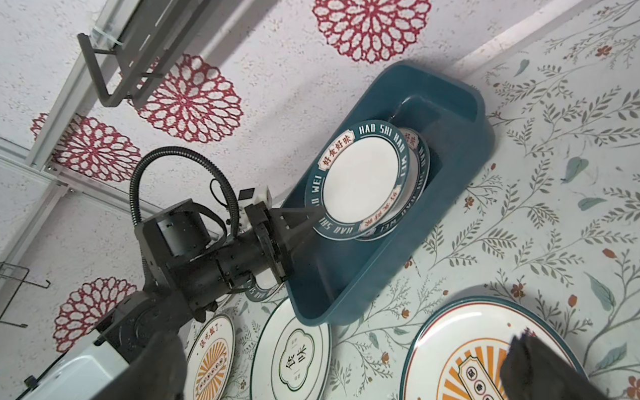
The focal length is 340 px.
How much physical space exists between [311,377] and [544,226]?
13.96 inches

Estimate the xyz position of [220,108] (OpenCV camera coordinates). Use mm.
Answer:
(-184, -165, 644)

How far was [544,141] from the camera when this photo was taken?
0.36 m

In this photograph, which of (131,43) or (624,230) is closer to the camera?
(624,230)

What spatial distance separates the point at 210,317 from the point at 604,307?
717mm

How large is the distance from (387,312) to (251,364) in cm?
29.6

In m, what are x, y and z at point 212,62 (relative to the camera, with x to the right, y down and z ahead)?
(-0.177, -0.218, 0.563)

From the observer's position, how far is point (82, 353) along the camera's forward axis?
364 millimetres

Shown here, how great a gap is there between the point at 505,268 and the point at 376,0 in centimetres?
37.1

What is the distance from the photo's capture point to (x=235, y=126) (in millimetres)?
676

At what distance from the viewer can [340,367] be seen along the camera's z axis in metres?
0.47

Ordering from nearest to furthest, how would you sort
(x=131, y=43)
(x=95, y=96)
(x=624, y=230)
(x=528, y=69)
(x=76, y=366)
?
1. (x=624, y=230)
2. (x=76, y=366)
3. (x=528, y=69)
4. (x=131, y=43)
5. (x=95, y=96)

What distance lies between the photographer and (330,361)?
0.47m

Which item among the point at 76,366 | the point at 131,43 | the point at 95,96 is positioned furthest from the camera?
the point at 95,96

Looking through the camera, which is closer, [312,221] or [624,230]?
[624,230]

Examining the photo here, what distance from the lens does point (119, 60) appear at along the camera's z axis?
0.52 meters

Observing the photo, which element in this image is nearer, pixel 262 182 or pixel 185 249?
pixel 185 249

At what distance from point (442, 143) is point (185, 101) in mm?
464

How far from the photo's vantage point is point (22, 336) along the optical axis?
711 millimetres

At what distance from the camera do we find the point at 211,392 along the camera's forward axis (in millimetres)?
665

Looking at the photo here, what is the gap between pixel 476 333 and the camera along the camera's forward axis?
341 mm

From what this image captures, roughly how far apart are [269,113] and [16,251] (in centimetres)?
54.9

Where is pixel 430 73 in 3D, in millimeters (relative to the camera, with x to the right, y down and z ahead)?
(156, -167, 444)
